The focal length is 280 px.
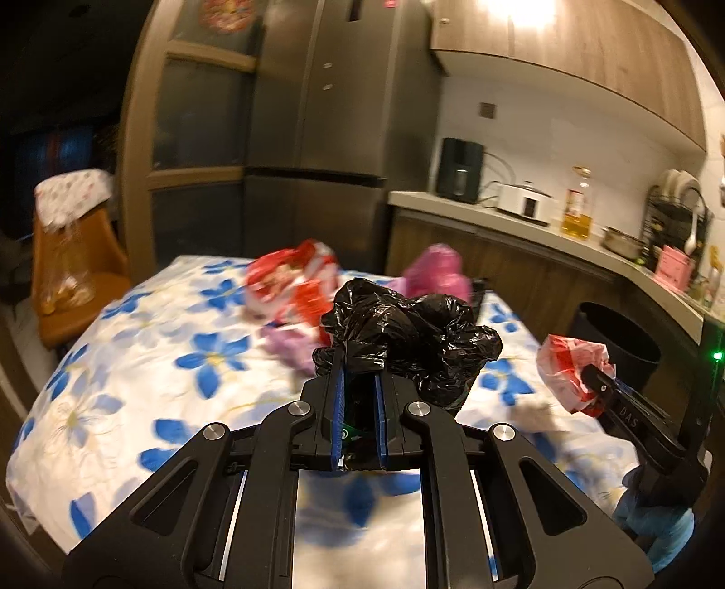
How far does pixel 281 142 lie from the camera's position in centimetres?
101.7

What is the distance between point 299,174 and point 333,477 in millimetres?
1070

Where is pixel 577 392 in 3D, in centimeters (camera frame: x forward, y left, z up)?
(16.2, -18.0, -8.5)

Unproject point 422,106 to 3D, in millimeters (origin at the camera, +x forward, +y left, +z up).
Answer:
(1027, -283, 820)

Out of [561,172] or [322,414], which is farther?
[561,172]

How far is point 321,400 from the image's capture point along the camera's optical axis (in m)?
0.087

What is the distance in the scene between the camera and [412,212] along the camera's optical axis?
39.39 inches

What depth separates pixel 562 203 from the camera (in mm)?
1114

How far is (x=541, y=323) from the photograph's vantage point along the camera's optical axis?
2.878ft

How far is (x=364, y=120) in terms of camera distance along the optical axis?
2.731 feet

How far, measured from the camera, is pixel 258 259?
39.3 centimetres

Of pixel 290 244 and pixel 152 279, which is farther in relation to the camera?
pixel 290 244

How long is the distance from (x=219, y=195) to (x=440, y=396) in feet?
4.472

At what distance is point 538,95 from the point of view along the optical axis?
971mm

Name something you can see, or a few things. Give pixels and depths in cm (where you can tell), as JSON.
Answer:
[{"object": "crumpled black plastic bag", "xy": [422, 331], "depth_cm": 12.5}, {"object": "flowered tablecloth", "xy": [159, 340], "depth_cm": 27.5}, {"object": "orange chair", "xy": [104, 245]}]

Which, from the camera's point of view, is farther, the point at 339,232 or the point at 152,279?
the point at 339,232

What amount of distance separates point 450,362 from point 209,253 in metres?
1.379

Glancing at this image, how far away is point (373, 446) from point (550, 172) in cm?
156.2
